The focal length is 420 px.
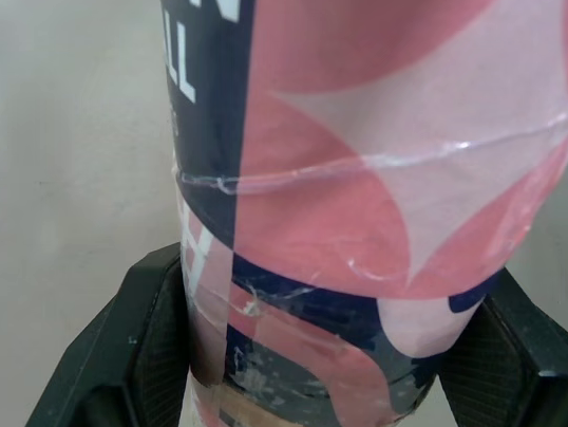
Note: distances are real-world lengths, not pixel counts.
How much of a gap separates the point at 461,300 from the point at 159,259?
0.051 meters

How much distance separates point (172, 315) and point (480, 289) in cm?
5.0

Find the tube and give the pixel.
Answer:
[362,174]

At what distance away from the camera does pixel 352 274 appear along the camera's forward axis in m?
0.055

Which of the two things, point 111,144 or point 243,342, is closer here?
point 243,342

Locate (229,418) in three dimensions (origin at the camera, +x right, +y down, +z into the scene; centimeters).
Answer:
(-1.0, 3.8, 7.7)

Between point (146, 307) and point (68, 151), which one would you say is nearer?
point (146, 307)

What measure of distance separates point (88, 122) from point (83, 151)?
0.034 ft

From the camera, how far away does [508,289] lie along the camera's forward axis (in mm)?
70

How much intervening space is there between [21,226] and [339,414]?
9.7cm

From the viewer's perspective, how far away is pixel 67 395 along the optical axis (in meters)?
0.057

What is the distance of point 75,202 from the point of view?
0.116 metres

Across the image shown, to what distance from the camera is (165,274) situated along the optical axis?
71 millimetres

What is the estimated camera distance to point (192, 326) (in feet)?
0.238

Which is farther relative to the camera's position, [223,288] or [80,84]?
[80,84]

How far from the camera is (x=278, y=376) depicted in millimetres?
65

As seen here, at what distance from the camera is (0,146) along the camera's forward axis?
11.9 centimetres

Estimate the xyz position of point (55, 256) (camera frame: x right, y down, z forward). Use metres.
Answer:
(-0.061, 0.011, 0.110)
